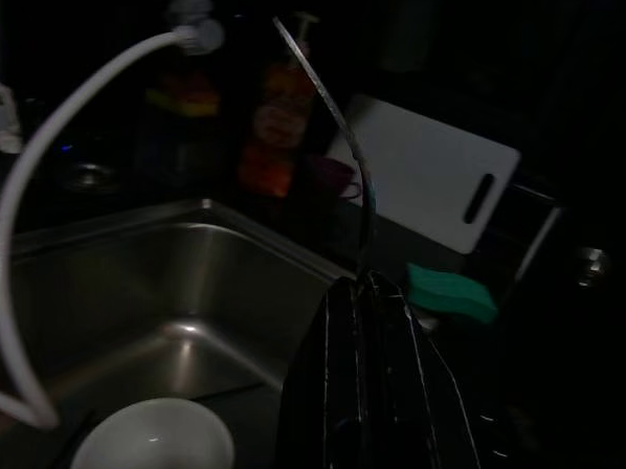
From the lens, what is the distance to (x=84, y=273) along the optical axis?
45.4 centimetres

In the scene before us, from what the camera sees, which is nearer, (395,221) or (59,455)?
(59,455)

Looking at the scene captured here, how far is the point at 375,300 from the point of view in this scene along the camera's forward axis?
8.7 centimetres

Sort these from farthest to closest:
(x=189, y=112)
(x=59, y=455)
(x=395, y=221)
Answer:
(x=395, y=221) → (x=189, y=112) → (x=59, y=455)

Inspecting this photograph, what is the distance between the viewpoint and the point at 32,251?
0.401m

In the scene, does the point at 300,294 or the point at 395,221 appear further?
the point at 395,221

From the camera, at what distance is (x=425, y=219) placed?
733mm

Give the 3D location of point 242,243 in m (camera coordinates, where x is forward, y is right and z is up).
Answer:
(0.586, -0.096, -0.012)

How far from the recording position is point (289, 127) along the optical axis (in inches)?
25.05

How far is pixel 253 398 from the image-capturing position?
1.820 feet

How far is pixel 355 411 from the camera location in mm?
66

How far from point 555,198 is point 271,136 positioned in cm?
45.9

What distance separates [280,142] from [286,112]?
0.148 ft

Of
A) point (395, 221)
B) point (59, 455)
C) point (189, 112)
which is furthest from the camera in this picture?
point (395, 221)

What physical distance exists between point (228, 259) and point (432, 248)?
32.9cm

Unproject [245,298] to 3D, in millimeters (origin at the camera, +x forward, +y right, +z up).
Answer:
(592, -93, -89)

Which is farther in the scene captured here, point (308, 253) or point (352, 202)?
point (352, 202)

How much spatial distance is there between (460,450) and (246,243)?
53.6 cm

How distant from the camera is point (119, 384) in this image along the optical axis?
0.508 meters

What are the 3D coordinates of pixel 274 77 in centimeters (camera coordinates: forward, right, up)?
(60.7, -5.4, 22.3)

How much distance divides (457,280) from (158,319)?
40.6 cm

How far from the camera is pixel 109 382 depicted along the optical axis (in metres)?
0.504
